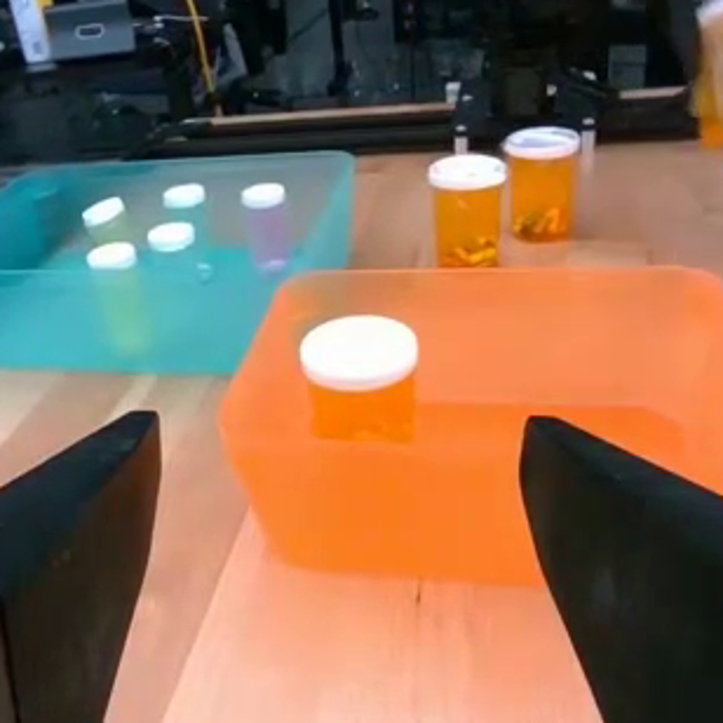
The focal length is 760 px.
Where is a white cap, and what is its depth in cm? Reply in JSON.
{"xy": [355, 348], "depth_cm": 29.9}
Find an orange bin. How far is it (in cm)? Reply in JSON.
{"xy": [611, 348], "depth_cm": 33.9}
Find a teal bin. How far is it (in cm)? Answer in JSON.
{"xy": [1, 292], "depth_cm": 42.4}
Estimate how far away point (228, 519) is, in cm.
32.7
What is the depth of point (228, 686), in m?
0.256
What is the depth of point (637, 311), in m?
0.327
